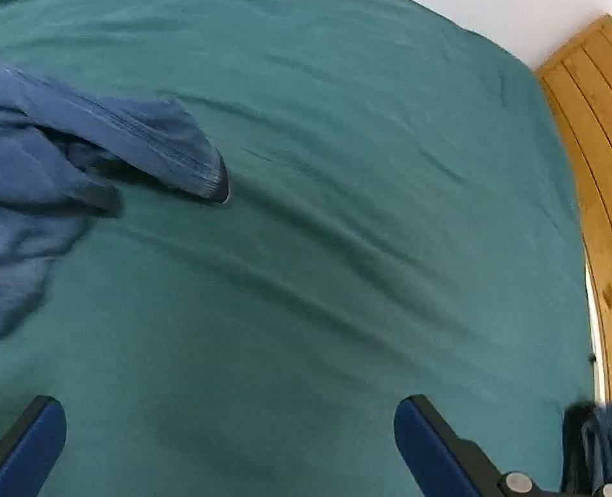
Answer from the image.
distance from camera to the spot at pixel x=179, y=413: 29 centimeters
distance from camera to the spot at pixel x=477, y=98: 78 centimeters
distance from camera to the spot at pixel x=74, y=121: 30 centimeters
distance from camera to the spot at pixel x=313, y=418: 34 centimeters
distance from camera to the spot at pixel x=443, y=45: 83 centimeters
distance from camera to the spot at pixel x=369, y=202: 48 centimeters
